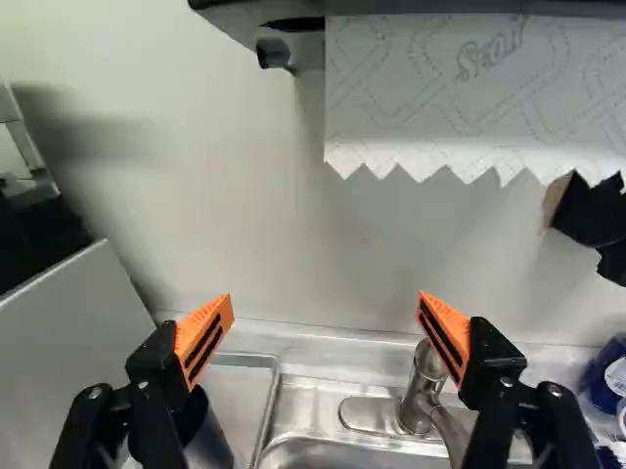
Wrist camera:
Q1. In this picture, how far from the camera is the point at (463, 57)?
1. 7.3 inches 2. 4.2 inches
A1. 2

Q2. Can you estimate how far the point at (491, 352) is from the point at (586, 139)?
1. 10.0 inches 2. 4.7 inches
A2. 2

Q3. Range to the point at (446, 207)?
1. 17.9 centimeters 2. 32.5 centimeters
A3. 2

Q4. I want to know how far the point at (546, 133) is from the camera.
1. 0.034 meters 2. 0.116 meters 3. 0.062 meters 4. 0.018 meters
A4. 2

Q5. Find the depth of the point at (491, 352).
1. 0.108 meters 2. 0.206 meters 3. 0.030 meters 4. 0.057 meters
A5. 1

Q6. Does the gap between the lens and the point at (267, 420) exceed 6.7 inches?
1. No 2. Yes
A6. 2

